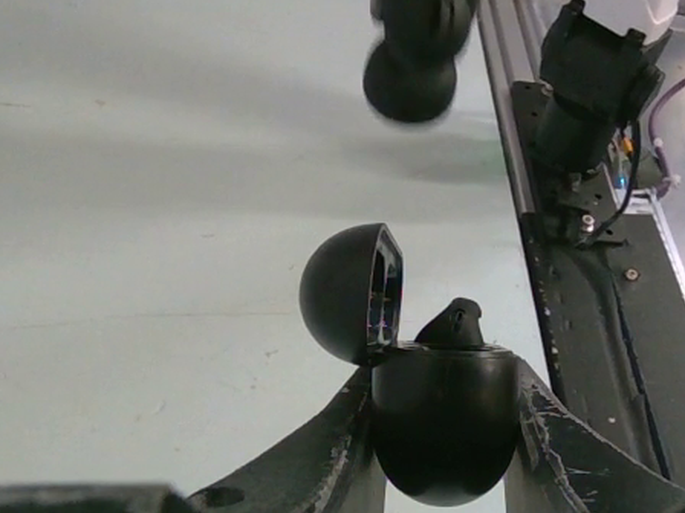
**Question:** distance from camera to pixel (x=283, y=380)? Reply in plain English.
**Answer:** Around 415 millimeters.

**Question:** depth check: pixel (x=110, y=332) vs pixel (x=425, y=66), which is farther
Reply in plain English.
**Answer:** Pixel (x=110, y=332), by depth.

**Question:** Which one's further back, pixel (x=3, y=500) or pixel (x=435, y=274)? Reply in plain English.
**Answer:** The more distant is pixel (x=435, y=274).

**Question:** Range to pixel (x=578, y=237)? Reply in plain English.
**Answer:** That's 499 millimeters.

**Question:** what depth is pixel (x=118, y=200) at
Reply in plain English.
**Answer:** I'd estimate 498 millimeters.

